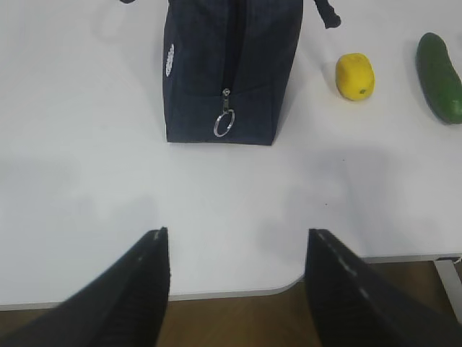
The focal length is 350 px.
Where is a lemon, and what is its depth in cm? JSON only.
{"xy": [356, 75], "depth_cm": 46.4}
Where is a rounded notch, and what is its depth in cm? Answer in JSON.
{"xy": [289, 284], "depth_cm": 34.3}
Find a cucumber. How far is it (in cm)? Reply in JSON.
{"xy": [439, 69], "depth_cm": 48.4}
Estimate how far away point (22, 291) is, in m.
0.325
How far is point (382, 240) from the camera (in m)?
0.373
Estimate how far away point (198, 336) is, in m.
0.945
